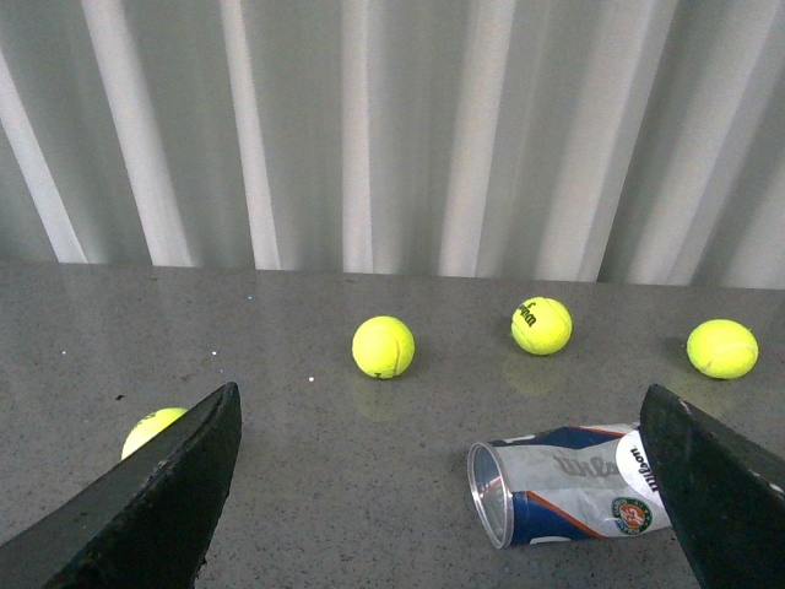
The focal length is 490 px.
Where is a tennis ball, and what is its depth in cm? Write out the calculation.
Location: (720, 346)
Edges: (723, 319), (723, 378)
Span in pixels = 378 − 319 = 59 px
True span ≈ 6.6 cm
Distance from the camera = focal length × true span ÷ span in pixels = 490 × 6.6 ÷ 59 = 54.8 cm
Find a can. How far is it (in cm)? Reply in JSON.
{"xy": [577, 481], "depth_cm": 32.0}
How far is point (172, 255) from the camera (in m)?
0.741
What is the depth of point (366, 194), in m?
0.681
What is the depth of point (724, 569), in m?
0.079
